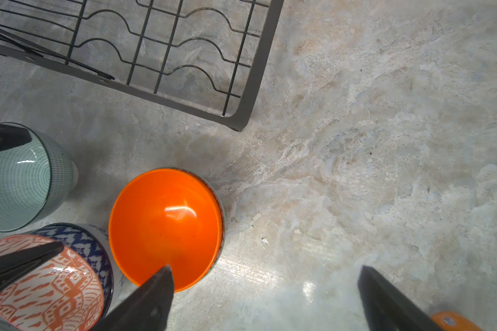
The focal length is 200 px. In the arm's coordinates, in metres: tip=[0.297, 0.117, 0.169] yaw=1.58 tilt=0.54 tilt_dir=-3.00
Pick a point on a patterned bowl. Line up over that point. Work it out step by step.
Patterned bowl: pixel (38, 170)
Going straight down, the gripper lands at: (274, 216)
Error right in the image ≈ -0.260 m
Error up in the image ≈ 0.053 m
Image right, in the arm's axes = (cos(yaw), sin(yaw)) = (cos(1.58), sin(1.58)) = (-0.009, 1.000)
Image up, in the arm's axes = (-sin(yaw), cos(yaw)) = (-1.000, -0.009)
Move = error right · image right + error up · image up = -0.260 · (-0.009, 1.000) + 0.053 · (-1.000, -0.009) = (-0.051, -0.260) m
Target = tip + move = (0.297, 0.117) + (-0.051, -0.260) = (0.246, -0.143) m
Length of the move = √((-0.051)² + (-0.260)²) = 0.265 m
Lined up to begin with (within 0.02 m)? 0.265 ≥ 0.02, so no
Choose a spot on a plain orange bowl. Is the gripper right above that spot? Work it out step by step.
Plain orange bowl: pixel (167, 213)
Going straight down, the gripper lands at: (274, 216)
Error right in the image ≈ -0.121 m
Error up in the image ≈ 0.008 m
Image right, in the arm's axes = (cos(yaw), sin(yaw)) = (cos(1.58), sin(1.58)) = (-0.009, 1.000)
Image up, in the arm's axes = (-sin(yaw), cos(yaw)) = (-1.000, -0.009)
Move = error right · image right + error up · image up = -0.121 · (-0.009, 1.000) + 0.008 · (-1.000, -0.009) = (-0.007, -0.121) m
Target = tip + move = (0.297, 0.117) + (-0.007, -0.121) = (0.290, -0.004) m
Length of the move = √((-0.007)² + (-0.121)²) = 0.121 m
Lined up (within 0.02 m)? 0.121 ≥ 0.02, so no
